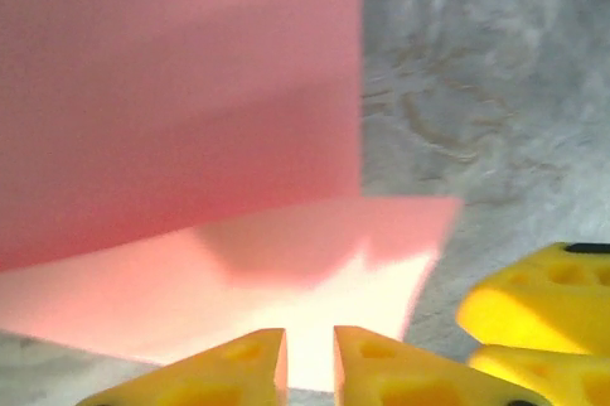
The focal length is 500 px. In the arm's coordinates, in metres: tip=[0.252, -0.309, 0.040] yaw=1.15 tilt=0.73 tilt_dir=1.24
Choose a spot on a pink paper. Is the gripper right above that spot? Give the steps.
Pink paper: pixel (126, 39)
Spot straight below the gripper: (227, 288)
Error right in the image: about -0.017 m
Error up in the image: about 0.057 m
Image right, in the arm's axes = (cos(yaw), sin(yaw)) = (cos(1.15), sin(1.15)) = (0.408, 0.913)
Image up, in the arm's axes = (-sin(yaw), cos(yaw)) = (-0.913, 0.408)
Move = error right * image right + error up * image up = -0.017 * (0.408, 0.913) + 0.057 * (-0.913, 0.408) = (-0.059, 0.008) m
Goal = tip + move = (0.252, -0.309) + (-0.059, 0.008) = (0.193, -0.301) m
Distance to move = sqrt((-0.059)^2 + 0.008^2) = 0.060 m
Lined up (within 0.02 m)? 0.060 >= 0.02, so no
